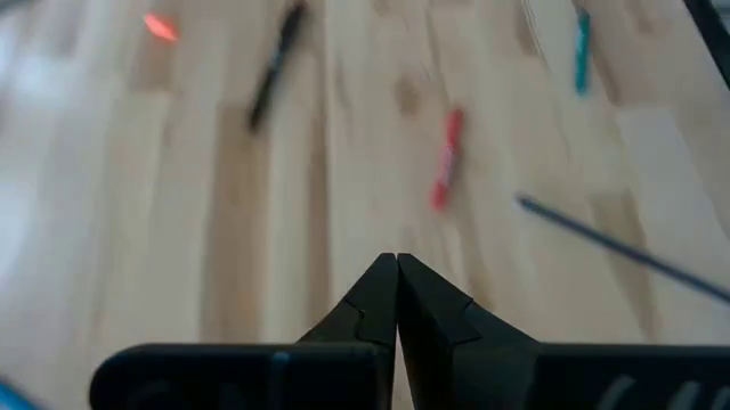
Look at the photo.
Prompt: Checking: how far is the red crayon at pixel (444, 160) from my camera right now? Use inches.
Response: About 10.9 in from the camera.

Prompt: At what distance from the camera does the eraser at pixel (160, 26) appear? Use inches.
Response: Approximately 13.1 in.

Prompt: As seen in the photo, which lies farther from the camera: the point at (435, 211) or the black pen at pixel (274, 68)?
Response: The black pen at pixel (274, 68) is further away.

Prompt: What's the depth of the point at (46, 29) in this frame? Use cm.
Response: Roughly 33.4 cm.

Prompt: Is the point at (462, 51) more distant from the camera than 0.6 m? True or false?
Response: False.

